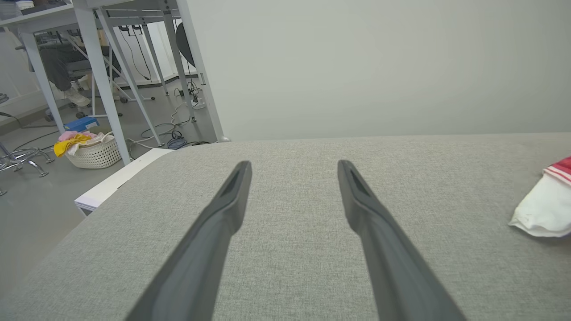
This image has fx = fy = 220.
How far back from the lens is pixel [263, 292], in m?
Answer:
0.19 meters
How far back from the lens is pixel [386, 64], in m?
Answer:
0.55 meters
How far back from the lens is pixel [146, 36], in m?
Answer:
2.08 meters
How far back from the lens is pixel [134, 141], in m?
Answer:
1.42 meters
How far back from the lens is pixel [182, 124], in m?
Answer:
1.60 meters
How far back from the lens is pixel [54, 161], in m?
Answer:
1.33 meters
Camera distance of pixel [132, 266], in m?
Answer:
0.22 meters
Measure the straight-line distance from pixel [146, 36] to pixel [182, 124]. Use m.
Answer:
1.21 meters
